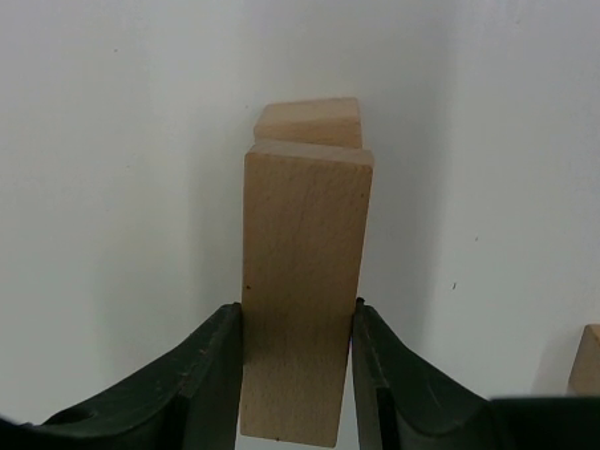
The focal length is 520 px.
**For the tan bar, is its width over 1 cm? Write 1 for yes and 0 for no.**
1

**How far is the tan bar seen at column 305, row 252 from the tan block seen at column 313, row 122, in centimeters? A rough figure will do. Digits only.**
4

**how far away is the tan bar from the camera in this shot
Measure in centimeters. A rough figure will do. Digits only.**
13

